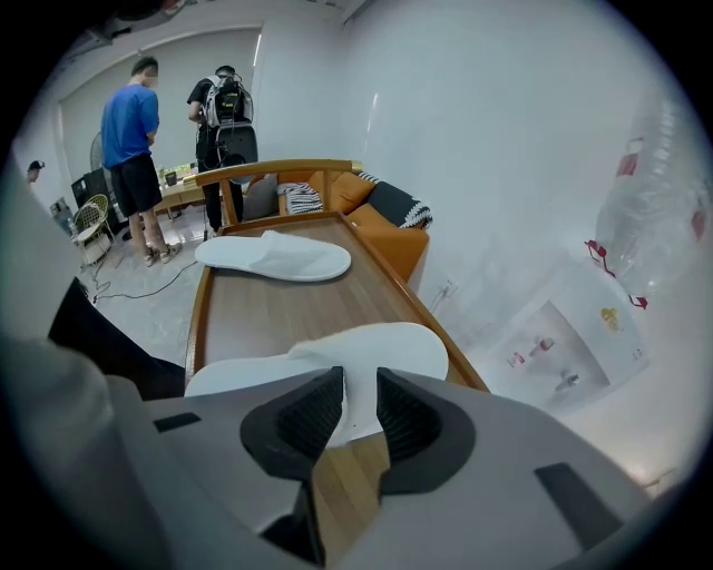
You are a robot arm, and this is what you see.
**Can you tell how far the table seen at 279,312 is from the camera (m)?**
0.204

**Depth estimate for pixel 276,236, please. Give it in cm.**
25.2

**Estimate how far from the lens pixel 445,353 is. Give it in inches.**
6.6

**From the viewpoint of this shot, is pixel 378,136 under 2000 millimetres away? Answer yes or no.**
Yes.

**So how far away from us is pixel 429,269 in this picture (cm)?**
88.3

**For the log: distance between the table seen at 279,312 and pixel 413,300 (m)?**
0.187

